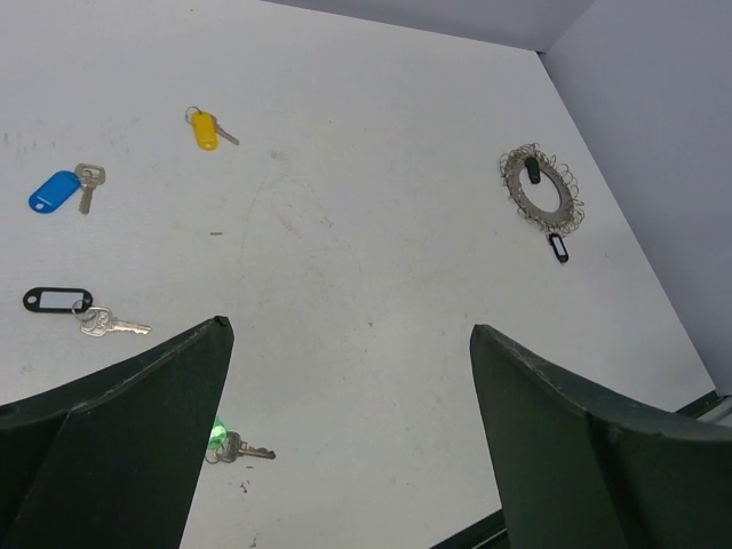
Operator: From the camera, how far is the surface at (278, 299)?
(A) 0.452 m
(B) 0.317 m
Robot: (A) 0.452 m
Operator: How far away does the surface at (60, 381) sit from the point where this was shot?
(A) 0.745 m
(B) 0.346 m
(C) 1.603 m
Robot: (B) 0.346 m
Operator: From the camera, how far is the surface at (302, 148)?
(A) 2.283 m
(B) 1.112 m
(C) 0.264 m
(D) 0.542 m
Robot: (D) 0.542 m
Operator: Which is nearer to us in this shot, the surface at (208, 364) or the surface at (118, 212)?
(A) the surface at (118, 212)
(B) the surface at (208, 364)
Robot: (B) the surface at (208, 364)
Operator: I'd like the distance from the camera to the surface at (58, 514).
(A) 0.025 m
(B) 0.070 m
(C) 0.050 m
(D) 0.036 m
Robot: (B) 0.070 m
